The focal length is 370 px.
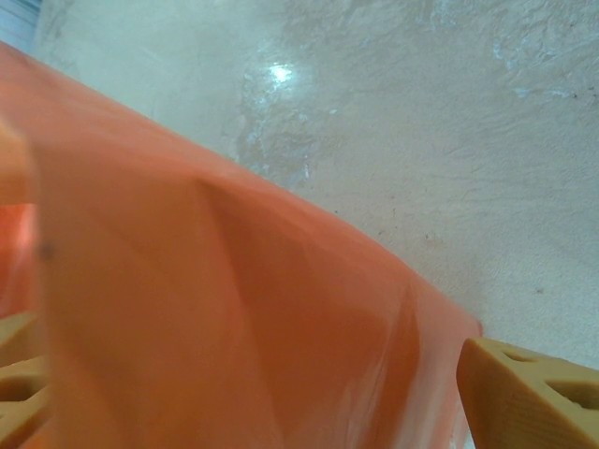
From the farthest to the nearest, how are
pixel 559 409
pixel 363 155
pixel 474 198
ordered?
pixel 363 155 → pixel 474 198 → pixel 559 409

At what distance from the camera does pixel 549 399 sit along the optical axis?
63 millimetres

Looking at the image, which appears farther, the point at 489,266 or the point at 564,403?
the point at 489,266

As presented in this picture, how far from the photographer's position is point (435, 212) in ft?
0.693

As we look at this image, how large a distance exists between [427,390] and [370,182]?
0.124 metres

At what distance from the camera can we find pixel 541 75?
0.194 metres

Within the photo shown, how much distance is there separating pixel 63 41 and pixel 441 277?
614mm

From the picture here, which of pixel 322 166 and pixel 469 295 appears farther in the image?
pixel 322 166

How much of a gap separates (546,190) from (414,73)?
0.346 feet

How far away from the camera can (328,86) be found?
10.49 inches

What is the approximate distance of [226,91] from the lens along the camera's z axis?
325mm

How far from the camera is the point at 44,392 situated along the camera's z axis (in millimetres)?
67

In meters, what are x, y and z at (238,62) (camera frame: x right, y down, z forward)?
(-0.052, -0.141, 0.324)

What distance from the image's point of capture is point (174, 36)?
1.259ft

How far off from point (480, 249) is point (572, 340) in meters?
0.056

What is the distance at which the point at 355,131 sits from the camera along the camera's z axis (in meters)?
0.249

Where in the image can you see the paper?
(214,309)

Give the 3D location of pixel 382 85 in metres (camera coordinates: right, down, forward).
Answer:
(0.056, -0.091, 0.244)
